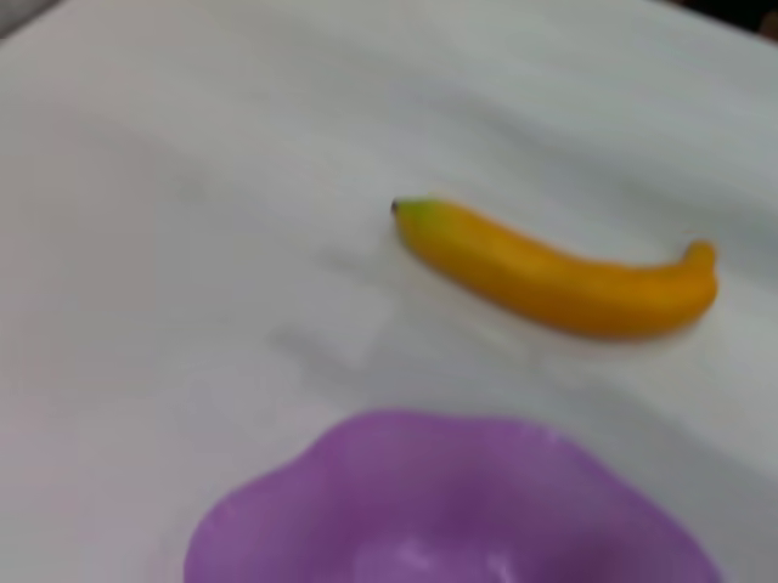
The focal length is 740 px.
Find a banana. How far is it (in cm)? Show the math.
Pixel: (559, 273)
Edge pixels: (410, 251), (714, 299)
Apparent size = sqrt((714 - 410)^2 + (299 - 251)^2) = 308 px
Physical size: about 16.4 cm
Distance = focal length * physical size / apparent size = 740 * 16.4 / 308 = 39.4 cm
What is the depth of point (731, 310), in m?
0.42
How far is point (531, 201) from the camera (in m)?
0.46
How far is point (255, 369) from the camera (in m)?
0.37
